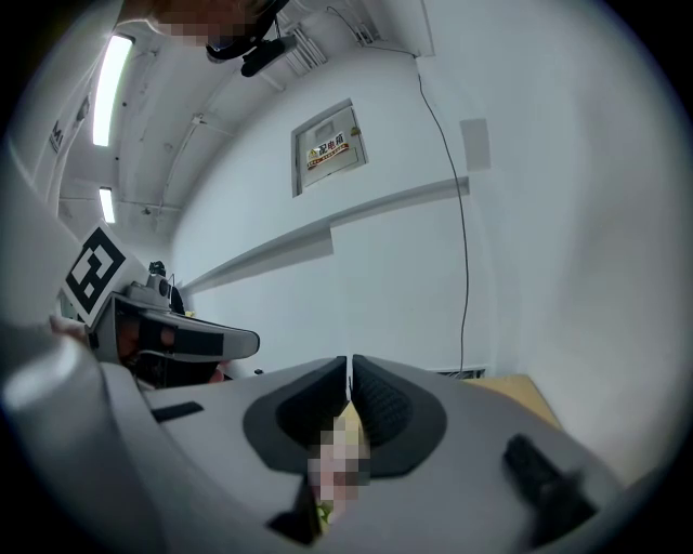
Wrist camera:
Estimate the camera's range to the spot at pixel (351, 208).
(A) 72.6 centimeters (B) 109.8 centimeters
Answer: (A)
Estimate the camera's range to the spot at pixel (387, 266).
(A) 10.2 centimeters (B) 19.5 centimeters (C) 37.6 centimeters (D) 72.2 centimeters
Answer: (D)
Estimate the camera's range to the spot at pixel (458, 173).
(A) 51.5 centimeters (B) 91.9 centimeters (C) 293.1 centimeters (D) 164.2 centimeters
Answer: (A)
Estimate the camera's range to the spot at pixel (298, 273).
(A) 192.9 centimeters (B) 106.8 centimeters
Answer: (B)
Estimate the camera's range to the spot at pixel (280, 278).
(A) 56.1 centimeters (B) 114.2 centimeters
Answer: (B)
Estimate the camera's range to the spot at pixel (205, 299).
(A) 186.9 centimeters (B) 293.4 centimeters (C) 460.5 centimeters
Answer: (A)
